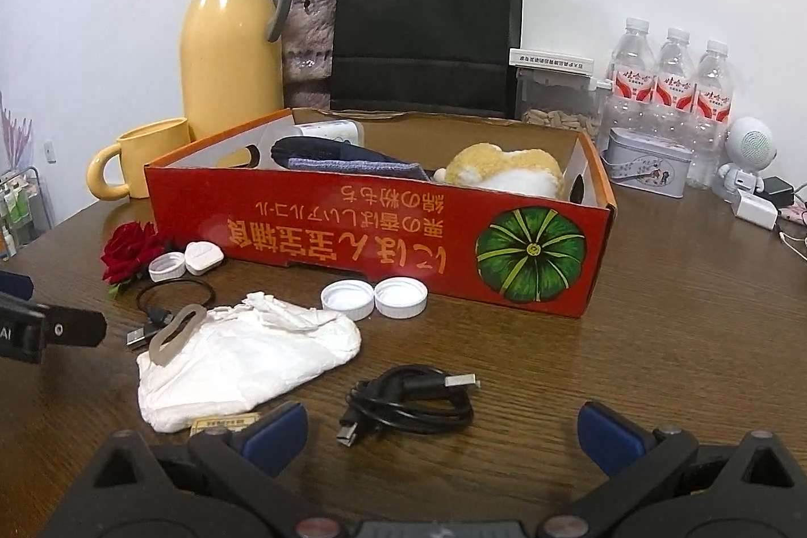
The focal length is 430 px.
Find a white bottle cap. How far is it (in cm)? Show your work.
Position in the image: (399, 297)
Edges: (375, 298), (426, 298)
Span in pixels = 426 − 375 = 51 px
True span ≈ 2.9 cm
Distance = focal length × true span / span in pixels = 430 × 2.9 / 51 = 24.5 cm
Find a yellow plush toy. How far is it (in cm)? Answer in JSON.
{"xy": [481, 166], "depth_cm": 33.8}
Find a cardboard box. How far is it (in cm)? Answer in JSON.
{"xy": [472, 243], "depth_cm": 22.9}
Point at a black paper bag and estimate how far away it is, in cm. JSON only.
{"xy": [427, 25], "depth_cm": 46.8}
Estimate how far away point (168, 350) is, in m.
0.18
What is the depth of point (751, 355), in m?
0.22
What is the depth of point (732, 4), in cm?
40.0
